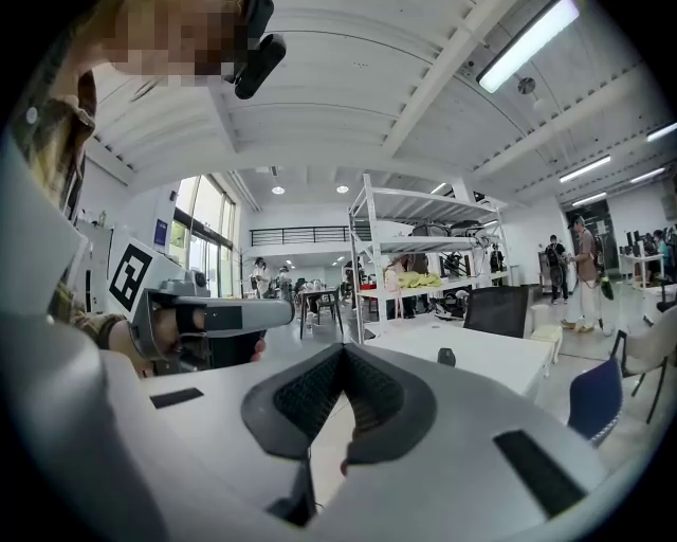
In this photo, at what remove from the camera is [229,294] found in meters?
4.972

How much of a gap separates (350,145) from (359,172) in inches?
161.20

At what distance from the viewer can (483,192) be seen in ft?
8.065

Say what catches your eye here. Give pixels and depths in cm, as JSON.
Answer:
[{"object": "case", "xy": [446, 358], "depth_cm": 51.1}]

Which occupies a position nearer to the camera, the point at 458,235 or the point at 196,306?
the point at 196,306

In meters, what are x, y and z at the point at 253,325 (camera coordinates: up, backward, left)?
(-0.047, -0.110, 0.069)

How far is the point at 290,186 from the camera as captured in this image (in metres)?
6.023

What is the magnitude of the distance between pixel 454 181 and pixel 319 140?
2293 millimetres

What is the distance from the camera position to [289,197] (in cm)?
675.1

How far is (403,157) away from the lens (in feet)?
6.364

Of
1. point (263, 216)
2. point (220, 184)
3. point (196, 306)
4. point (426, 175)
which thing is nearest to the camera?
point (196, 306)

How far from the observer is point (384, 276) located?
1239mm

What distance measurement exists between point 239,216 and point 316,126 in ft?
19.016

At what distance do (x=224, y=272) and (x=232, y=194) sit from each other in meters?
2.966

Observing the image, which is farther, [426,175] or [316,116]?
[426,175]

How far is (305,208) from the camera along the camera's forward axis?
7087mm

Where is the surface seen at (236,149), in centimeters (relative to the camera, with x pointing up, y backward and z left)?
(137.9, -144.9, 126.8)

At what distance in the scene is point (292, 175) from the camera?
529.9 centimetres
